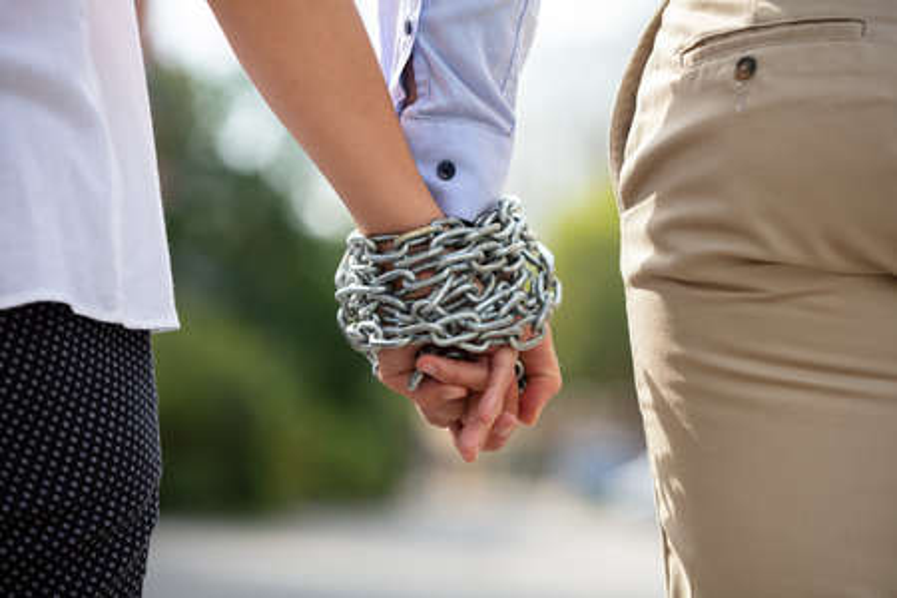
How far does the camera sit from the metal chain?
113.3 cm
